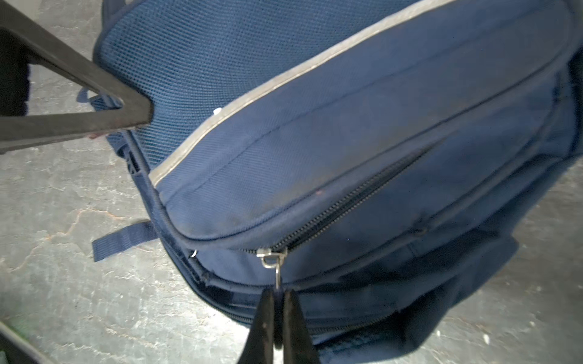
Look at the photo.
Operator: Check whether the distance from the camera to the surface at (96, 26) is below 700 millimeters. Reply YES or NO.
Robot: YES
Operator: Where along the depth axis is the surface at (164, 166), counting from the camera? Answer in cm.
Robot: roughly 12 centimeters
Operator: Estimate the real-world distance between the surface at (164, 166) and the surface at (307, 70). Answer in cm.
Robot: roughly 9 centimeters
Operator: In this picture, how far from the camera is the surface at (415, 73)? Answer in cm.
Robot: roughly 10 centimeters
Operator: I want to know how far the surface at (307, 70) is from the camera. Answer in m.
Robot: roughly 0.11 meters
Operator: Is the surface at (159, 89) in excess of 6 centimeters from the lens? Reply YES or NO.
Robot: YES
